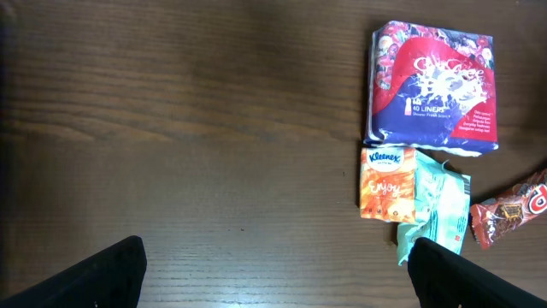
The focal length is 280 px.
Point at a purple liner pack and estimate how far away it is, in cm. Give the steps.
Position in the image: (432, 85)
Endpoints: (370, 84), (495, 93)
Apparent span = sqrt((495 - 370)^2 + (93 - 84)^2) = 125 px
True span ≈ 12.6 cm
Depth = focal length * true span / apparent span = 280 * 12.6 / 125 = 28.2 cm
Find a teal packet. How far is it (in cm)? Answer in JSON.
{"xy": [443, 186], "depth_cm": 28.6}
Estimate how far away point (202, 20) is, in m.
0.296
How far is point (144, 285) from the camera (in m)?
0.267
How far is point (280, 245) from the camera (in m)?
0.290
